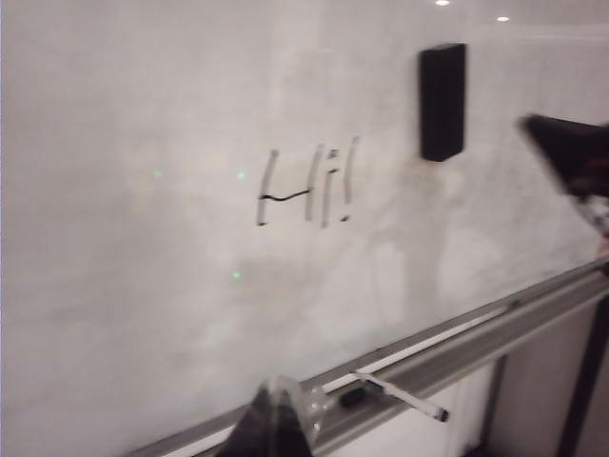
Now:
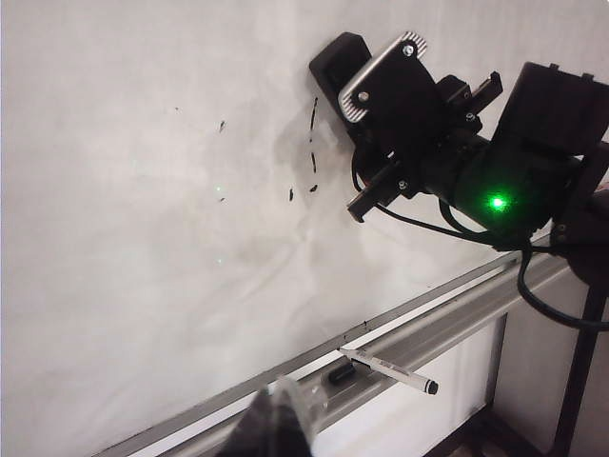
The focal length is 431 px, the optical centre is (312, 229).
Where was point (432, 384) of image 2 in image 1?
[444, 412]
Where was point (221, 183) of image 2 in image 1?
[265, 208]
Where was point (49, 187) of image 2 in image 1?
[121, 201]
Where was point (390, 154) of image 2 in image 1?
moved
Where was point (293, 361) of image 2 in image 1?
[310, 381]
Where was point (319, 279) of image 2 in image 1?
[340, 304]
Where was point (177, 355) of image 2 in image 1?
[208, 365]
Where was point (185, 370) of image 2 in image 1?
[213, 381]
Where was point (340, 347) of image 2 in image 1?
[354, 371]
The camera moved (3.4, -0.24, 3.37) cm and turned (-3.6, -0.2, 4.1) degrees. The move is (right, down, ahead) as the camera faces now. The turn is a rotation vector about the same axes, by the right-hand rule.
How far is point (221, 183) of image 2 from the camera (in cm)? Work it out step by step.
In image 1: (265, 208)
Lens distortion: small
Corrected for the turn = (265, 208) rotated by (3.6, 0.2, -4.1) degrees = (264, 184)
Parallax in x = 264 - 221 = 43 px
Pixels from centre = 264 - 312 = -48 px
Depth = (focal length * move right - pixels from centre * move ahead) / parallax = (431 * 3.4 - (-48) * 3.37) / 43 = (1465.4 - (-161.76)) / 43 = 1627.16 / 43 = 37.8 cm
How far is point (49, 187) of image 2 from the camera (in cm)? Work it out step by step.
In image 1: (121, 201)
Lens distortion: small
Corrected for the turn = (121, 201) rotated by (3.6, 0.2, -4.1) degrees = (119, 188)
Parallax in x = 119 - 49 = 70 px
Pixels from centre = 119 - 312 = -193 px
Depth = (focal length * move right - pixels from centre * move ahead) / parallax = (431 * 3.4 - (-193) * 3.37) / 70 = (1465.4 - (-650.41)) / 70 = 2115.81 / 70 = 30.2 cm
